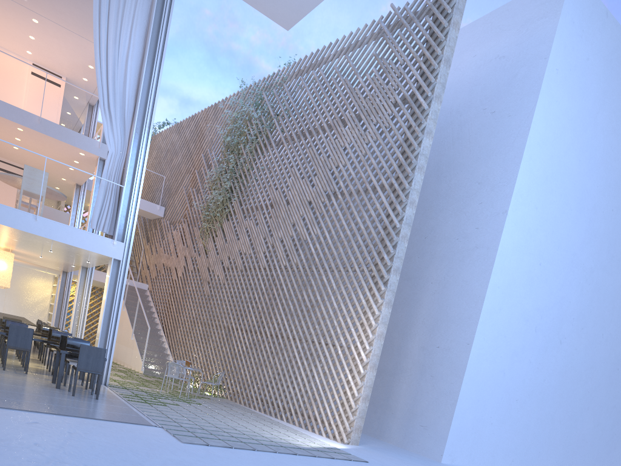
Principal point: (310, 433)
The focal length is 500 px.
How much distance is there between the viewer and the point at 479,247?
4959 millimetres

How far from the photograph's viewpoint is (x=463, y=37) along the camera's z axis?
5459 millimetres

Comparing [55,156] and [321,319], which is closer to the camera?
[321,319]

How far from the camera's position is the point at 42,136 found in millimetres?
5863

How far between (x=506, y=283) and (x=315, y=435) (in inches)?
95.2

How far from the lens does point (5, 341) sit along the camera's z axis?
489 centimetres

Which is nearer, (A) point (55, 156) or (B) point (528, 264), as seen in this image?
(B) point (528, 264)

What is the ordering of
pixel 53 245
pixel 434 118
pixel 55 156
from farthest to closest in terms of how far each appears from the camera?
pixel 55 156, pixel 53 245, pixel 434 118

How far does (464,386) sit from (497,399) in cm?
56

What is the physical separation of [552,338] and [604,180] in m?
1.77

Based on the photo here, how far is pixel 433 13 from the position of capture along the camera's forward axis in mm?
4470

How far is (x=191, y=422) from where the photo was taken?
3.96 meters

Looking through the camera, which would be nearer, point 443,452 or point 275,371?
point 443,452

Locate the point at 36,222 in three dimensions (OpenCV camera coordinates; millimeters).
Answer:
(-2415, -1863, 4401)

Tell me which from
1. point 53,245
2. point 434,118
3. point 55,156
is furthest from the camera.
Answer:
point 55,156

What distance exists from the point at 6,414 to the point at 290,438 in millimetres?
2153

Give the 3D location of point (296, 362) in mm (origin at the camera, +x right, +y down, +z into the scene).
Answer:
(-157, -785, 5501)

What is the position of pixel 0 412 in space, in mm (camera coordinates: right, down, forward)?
(-1779, -123, 2868)

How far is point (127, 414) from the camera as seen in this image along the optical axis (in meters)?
3.68

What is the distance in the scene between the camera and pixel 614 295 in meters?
6.04

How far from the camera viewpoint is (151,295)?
860cm

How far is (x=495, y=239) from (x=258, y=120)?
11.9ft

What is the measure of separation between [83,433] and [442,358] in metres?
3.64
